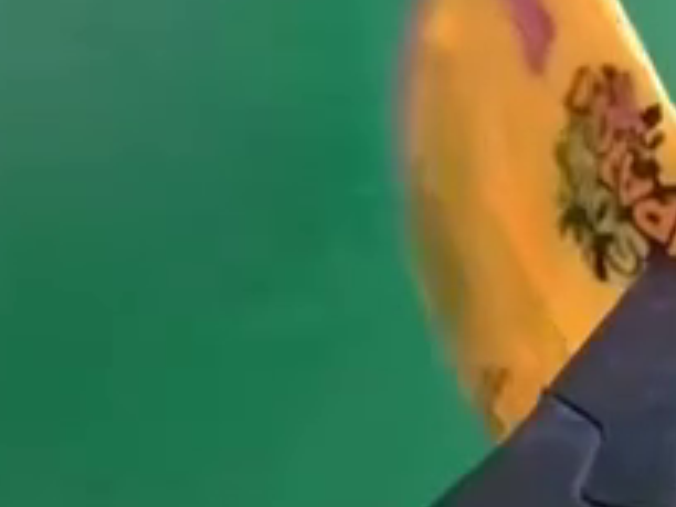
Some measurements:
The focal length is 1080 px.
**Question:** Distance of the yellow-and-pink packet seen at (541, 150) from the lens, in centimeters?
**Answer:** 13 cm

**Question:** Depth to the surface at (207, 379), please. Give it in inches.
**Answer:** 8 in

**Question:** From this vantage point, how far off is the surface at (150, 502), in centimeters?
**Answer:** 19 cm

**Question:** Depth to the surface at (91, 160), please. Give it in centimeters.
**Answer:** 19 cm

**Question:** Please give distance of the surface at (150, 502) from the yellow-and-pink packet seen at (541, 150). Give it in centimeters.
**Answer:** 10 cm

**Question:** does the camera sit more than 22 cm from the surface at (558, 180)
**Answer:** nope

